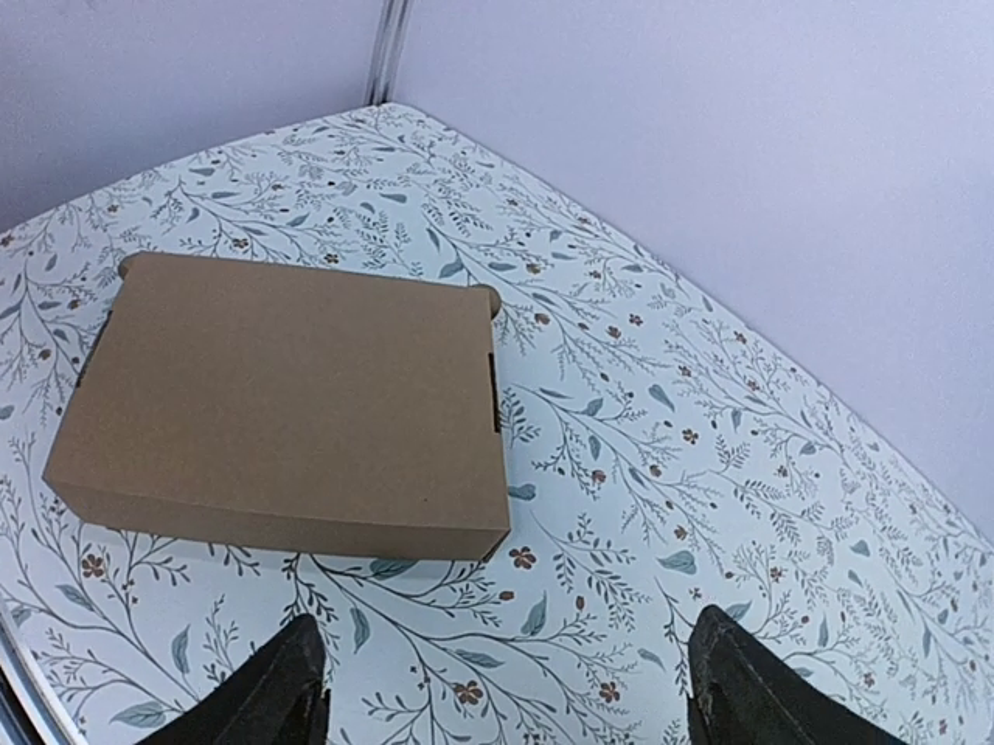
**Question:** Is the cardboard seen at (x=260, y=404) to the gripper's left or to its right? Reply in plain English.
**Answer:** Left.

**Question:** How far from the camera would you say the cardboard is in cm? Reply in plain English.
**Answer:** Looks like 27.3 cm.

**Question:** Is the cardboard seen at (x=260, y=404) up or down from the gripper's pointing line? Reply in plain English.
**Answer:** Shift down.

